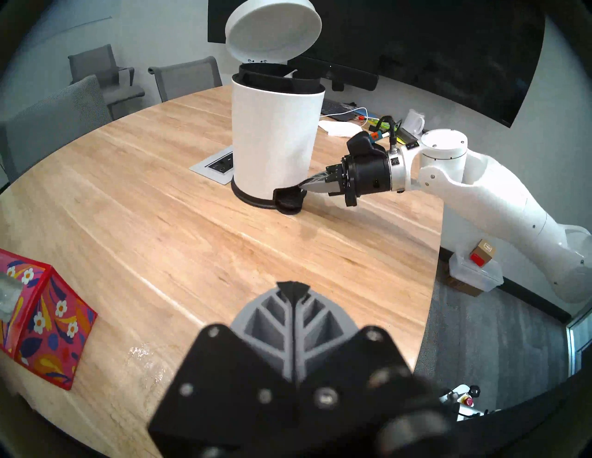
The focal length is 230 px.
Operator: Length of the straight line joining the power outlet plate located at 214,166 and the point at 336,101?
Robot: about 94.8 centimeters
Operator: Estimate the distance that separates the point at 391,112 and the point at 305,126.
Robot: about 96.8 centimeters
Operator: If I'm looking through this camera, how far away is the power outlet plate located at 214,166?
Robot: about 57.2 centimeters
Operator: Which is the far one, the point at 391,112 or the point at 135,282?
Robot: the point at 391,112
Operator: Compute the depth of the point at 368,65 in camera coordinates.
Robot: about 92.0 centimeters
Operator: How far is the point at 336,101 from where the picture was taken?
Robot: about 120.8 centimeters
